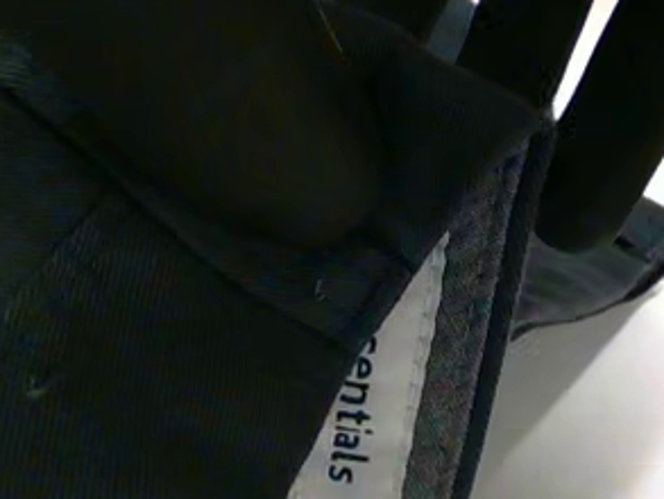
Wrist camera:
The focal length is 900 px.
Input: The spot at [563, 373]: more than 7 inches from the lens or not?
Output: Yep.
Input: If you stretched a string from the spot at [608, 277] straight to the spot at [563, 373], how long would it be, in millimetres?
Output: 31 millimetres.
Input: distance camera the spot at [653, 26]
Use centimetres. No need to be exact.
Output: 12 centimetres.
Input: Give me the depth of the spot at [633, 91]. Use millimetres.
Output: 126 millimetres.
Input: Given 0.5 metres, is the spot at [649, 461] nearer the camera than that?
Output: Yep.
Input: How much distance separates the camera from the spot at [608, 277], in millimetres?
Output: 251 millimetres.
